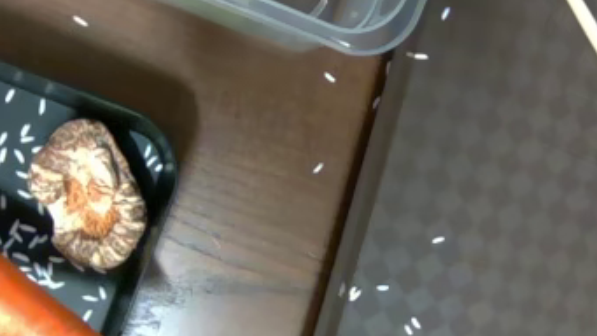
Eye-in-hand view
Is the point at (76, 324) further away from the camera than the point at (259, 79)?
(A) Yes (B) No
B

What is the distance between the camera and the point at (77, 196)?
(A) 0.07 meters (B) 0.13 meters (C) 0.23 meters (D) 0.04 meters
C

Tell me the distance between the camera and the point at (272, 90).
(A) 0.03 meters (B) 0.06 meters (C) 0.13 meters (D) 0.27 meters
D

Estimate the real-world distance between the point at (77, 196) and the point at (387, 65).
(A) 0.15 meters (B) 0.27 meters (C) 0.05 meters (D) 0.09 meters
A

